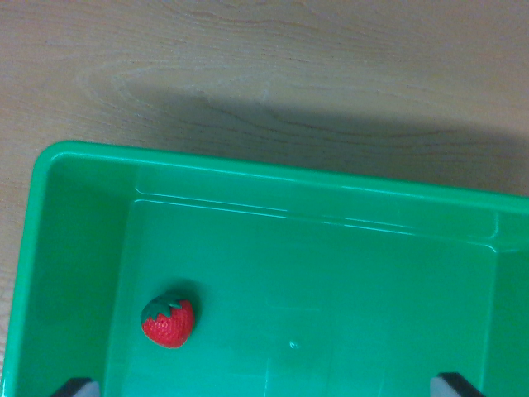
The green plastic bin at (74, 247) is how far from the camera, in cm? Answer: The distance from the camera to the green plastic bin at (74, 247) is 40.2cm.
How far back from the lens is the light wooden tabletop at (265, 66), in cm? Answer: The z-distance from the camera to the light wooden tabletop at (265, 66) is 48.3cm.
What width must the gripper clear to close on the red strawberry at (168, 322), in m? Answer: The red strawberry at (168, 322) measures 0.046m across.
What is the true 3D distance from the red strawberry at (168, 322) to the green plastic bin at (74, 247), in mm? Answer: Taking depth into account, the red strawberry at (168, 322) and the green plastic bin at (74, 247) are 99mm apart.
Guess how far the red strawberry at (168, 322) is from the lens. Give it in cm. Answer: The depth of the red strawberry at (168, 322) is 43.2cm.
